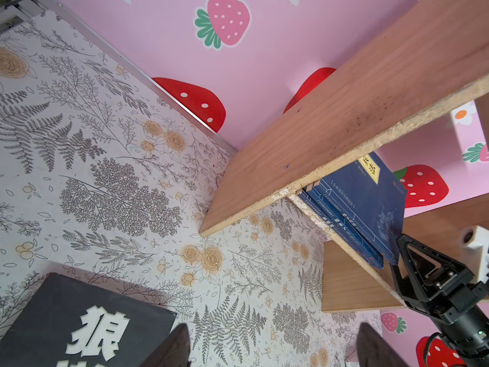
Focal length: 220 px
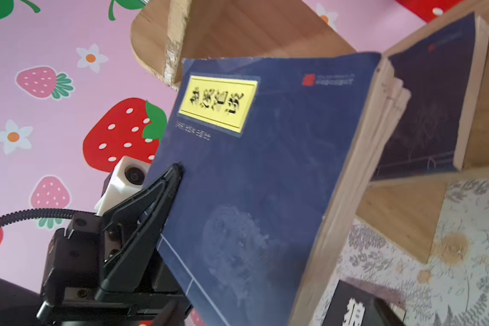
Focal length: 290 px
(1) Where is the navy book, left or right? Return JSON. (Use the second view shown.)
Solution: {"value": "right"}
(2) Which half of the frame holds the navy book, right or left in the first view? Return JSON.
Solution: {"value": "right"}
